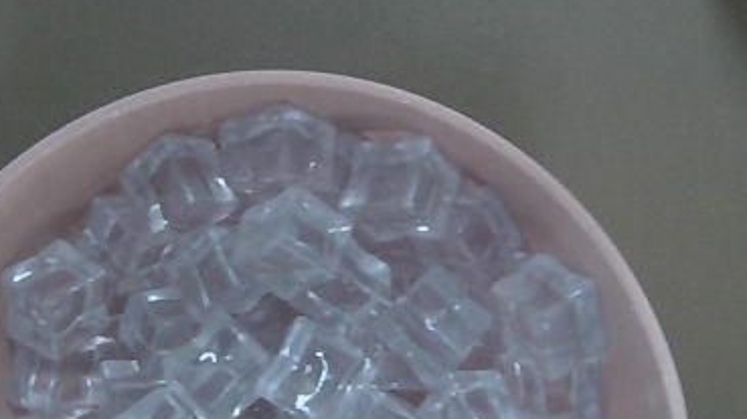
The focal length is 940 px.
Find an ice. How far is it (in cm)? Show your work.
Pixel: (55, 308)
Opposite edges: (7, 327), (105, 274)
Span in pixels = √((105 - 7)² + (327 - 274)²) = 111 px
Actual span ≈ 3.1 cm
Depth = focal length · actual span / span in pixels = 940 · 3.1 / 111 = 26.3 cm
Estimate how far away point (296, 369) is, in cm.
26.8
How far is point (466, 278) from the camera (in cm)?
26.7
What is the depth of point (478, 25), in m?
0.329
